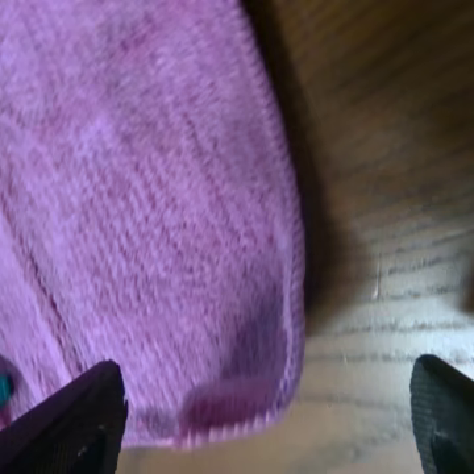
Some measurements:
Determine the vertical component, in the gripper camera image, of the purple cloth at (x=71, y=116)'s offset from the gripper's pointing line. -> 43 millimetres up relative to the gripper axis.
Compute the lateral displacement of the purple cloth from the center of the fingertips. -> About 78 millimetres to the left, I think.
How far ahead of the fingertips is the purple cloth, measured along the gripper's pointing direction? -> 106 millimetres along the approach axis.
